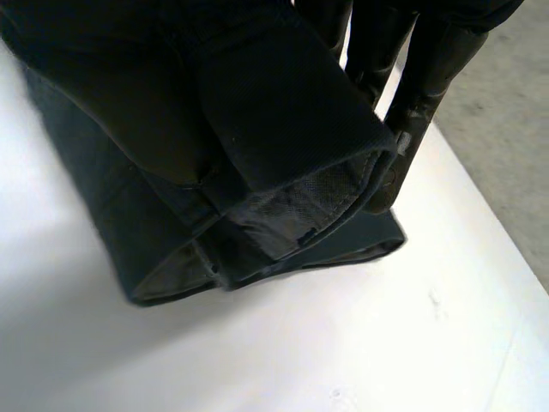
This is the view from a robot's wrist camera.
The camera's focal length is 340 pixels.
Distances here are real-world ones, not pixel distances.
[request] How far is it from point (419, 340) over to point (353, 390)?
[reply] 0.106 metres
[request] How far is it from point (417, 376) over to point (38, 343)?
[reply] 0.288 metres
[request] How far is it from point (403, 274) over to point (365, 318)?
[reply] 0.090 metres
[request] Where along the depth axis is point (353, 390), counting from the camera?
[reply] 0.248 metres
